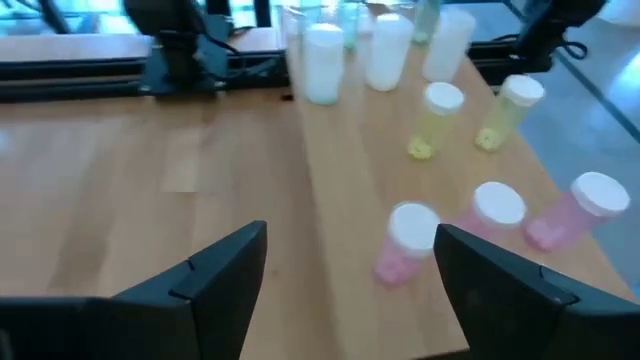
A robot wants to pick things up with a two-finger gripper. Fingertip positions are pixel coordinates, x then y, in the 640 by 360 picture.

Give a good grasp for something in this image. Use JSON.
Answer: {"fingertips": [[401, 114], [461, 137]]}

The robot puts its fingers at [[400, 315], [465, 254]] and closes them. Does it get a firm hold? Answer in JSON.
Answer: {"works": false, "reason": "slips"}

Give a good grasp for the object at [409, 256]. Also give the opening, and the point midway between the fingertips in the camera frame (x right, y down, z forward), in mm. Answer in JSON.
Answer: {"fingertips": [[363, 228], [439, 275]], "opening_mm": 49, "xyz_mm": [45, 39, 186]}

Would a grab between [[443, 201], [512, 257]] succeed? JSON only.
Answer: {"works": true}

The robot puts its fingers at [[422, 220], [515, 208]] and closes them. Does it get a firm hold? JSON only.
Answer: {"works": true}

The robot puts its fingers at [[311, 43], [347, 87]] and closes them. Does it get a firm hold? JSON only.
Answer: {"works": true}

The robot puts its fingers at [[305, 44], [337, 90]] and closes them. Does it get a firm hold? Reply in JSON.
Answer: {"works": true}

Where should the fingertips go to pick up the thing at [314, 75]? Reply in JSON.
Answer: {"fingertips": [[291, 63], [354, 67]]}

